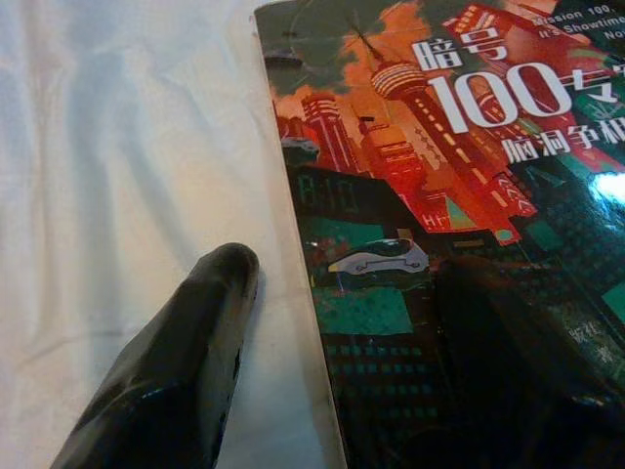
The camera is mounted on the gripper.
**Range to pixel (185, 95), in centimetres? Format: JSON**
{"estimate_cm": 15.1}

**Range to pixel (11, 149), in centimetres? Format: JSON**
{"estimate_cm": 13.8}

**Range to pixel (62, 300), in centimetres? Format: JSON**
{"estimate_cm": 11.0}

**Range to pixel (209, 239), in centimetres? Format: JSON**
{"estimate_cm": 11.8}

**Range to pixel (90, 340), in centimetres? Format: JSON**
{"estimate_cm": 10.4}

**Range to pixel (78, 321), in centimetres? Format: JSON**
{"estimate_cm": 10.6}

